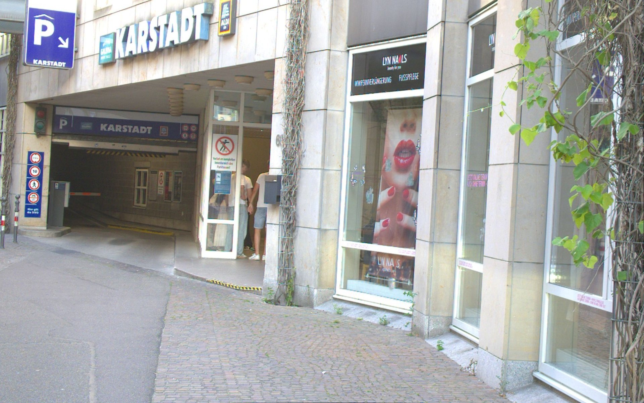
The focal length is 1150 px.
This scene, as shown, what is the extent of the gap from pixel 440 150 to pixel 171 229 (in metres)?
21.2

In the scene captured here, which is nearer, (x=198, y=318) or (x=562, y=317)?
(x=562, y=317)

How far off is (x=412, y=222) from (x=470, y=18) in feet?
8.86

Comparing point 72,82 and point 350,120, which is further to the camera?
point 72,82

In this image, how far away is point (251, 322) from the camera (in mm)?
12838

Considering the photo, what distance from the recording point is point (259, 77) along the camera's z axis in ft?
59.8

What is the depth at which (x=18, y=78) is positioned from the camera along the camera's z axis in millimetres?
28560

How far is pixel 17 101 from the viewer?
93.5ft

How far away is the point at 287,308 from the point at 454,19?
467 cm

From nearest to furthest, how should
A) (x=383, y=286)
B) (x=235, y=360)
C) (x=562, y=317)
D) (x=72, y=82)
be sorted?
(x=562, y=317) → (x=235, y=360) → (x=383, y=286) → (x=72, y=82)

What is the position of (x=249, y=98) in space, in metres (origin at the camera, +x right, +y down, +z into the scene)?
(-1.29, -1.81, 21.18)

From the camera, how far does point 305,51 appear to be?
1482cm

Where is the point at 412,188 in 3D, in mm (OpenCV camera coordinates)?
(1084, -105, 13534)

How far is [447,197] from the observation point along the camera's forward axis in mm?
11695

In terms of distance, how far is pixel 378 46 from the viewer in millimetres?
14110

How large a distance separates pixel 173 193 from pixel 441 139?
72.8ft

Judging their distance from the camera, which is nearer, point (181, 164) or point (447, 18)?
point (447, 18)

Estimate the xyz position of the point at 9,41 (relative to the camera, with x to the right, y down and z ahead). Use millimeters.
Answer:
(-8549, -4253, 31622)

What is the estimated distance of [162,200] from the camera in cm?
3415

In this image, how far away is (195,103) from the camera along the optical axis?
24.8 metres

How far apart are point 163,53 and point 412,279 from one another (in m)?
8.50

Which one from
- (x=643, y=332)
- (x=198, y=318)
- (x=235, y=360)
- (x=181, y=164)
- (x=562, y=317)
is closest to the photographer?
(x=643, y=332)

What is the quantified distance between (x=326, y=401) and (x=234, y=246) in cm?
1339
